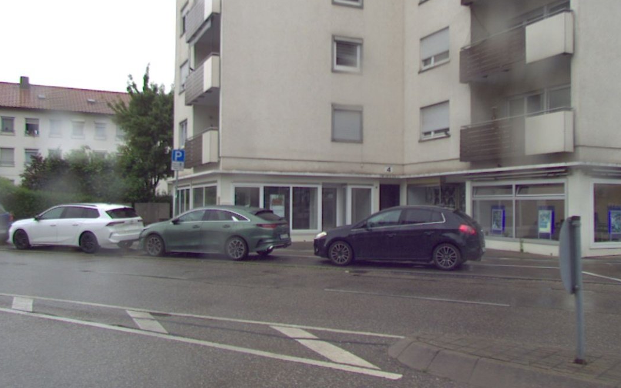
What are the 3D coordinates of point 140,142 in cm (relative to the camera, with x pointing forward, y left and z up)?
(3607, 1052, 309)

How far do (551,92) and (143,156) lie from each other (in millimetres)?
25763

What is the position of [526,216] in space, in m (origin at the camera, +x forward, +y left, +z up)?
(21.98, -8.07, -0.80)

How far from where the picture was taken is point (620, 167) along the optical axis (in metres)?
17.0

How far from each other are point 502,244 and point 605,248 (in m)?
3.35

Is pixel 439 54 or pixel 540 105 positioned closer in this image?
pixel 540 105

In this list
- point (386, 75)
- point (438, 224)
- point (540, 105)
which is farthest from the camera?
point (386, 75)

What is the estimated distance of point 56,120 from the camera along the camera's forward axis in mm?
51861

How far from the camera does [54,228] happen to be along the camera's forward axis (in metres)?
18.0

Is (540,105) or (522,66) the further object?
(540,105)

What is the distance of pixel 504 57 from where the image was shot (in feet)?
62.1

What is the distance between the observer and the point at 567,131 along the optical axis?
1666 centimetres

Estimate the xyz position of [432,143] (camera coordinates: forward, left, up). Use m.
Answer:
(23.04, -4.80, 1.91)

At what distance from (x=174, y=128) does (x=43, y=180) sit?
971 centimetres

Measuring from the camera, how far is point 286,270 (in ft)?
39.3

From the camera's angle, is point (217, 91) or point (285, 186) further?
point (285, 186)

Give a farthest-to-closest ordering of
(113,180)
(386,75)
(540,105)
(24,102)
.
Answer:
(24,102), (113,180), (386,75), (540,105)

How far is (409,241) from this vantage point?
13.8 metres

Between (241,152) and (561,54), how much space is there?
11380 mm

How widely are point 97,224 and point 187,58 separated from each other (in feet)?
39.7

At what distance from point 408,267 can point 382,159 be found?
1162cm

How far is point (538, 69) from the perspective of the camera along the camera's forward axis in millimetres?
19768

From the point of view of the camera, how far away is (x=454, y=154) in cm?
2187
